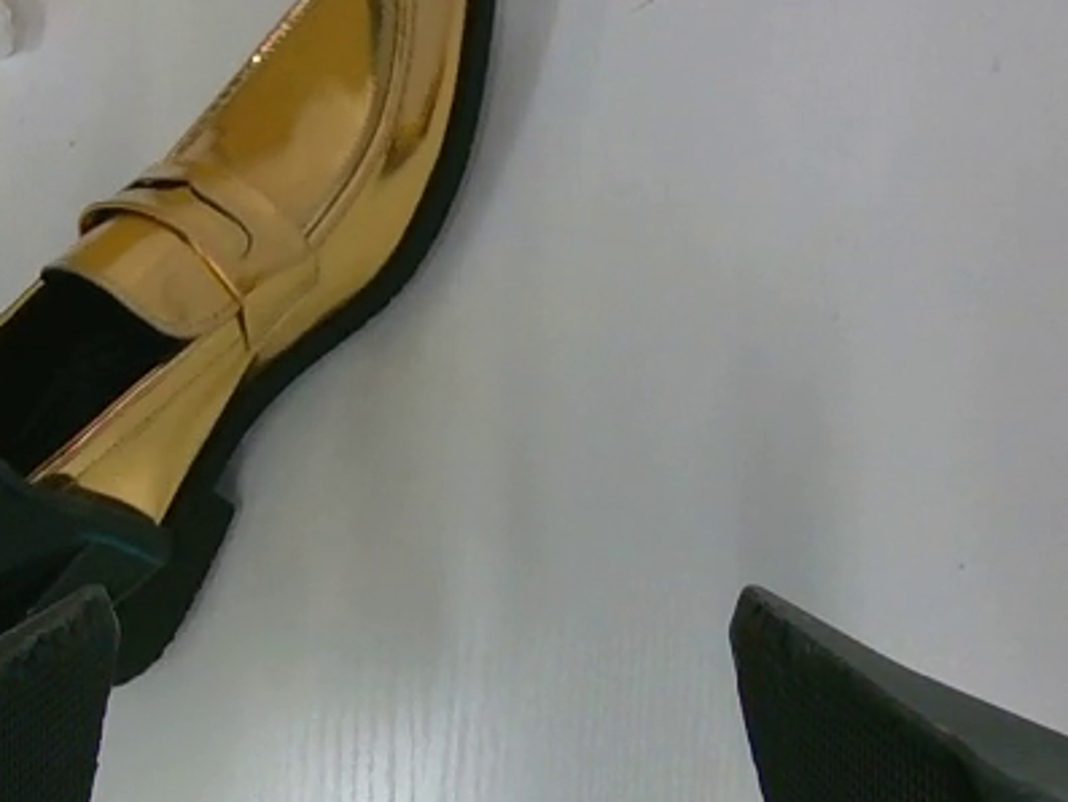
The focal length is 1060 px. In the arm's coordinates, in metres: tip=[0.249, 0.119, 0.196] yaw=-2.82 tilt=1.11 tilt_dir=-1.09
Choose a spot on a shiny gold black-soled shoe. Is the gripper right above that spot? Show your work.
Shiny gold black-soled shoe: at (289, 216)
Spot straight below the gripper: (610, 654)
Offset right in the image ≈ -0.081 m
Offset up in the image ≈ 0.129 m
Image right, in the arm's axes = (cos(yaw), sin(yaw)) = (cos(-2.82), sin(-2.82)) = (-0.949, -0.316)
Image up, in the arm's axes = (-sin(yaw), cos(yaw)) = (0.316, -0.949)
Move = offset right × image right + offset up × image up = -0.081 × (-0.949, -0.316) + 0.129 × (0.316, -0.949) = (0.118, -0.097) m
Goal = tip + move = (0.249, 0.119) + (0.118, -0.097) = (0.367, 0.022) m
Distance to move = √(0.118² + (-0.097)²) = 0.153 m
Lined up (within 0.02 m)? 0.153 ≥ 0.02, so no
